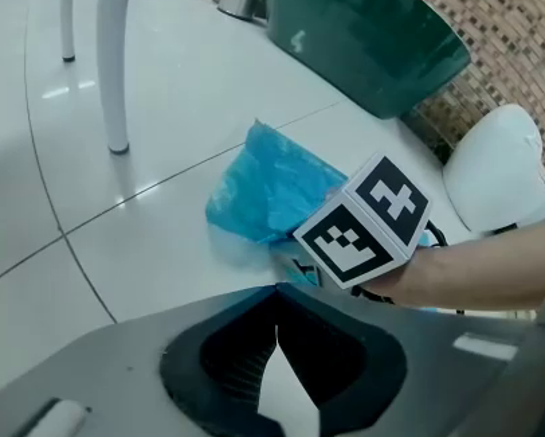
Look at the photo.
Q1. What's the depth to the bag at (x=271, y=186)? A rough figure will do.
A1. ~13 in

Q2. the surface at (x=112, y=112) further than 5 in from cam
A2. Yep

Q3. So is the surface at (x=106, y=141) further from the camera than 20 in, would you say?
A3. Nope

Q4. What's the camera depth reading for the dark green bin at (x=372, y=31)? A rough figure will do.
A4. ~20 in

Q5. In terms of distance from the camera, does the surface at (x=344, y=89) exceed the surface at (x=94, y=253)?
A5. Yep

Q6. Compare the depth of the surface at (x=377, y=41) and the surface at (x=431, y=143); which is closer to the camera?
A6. The surface at (x=377, y=41)

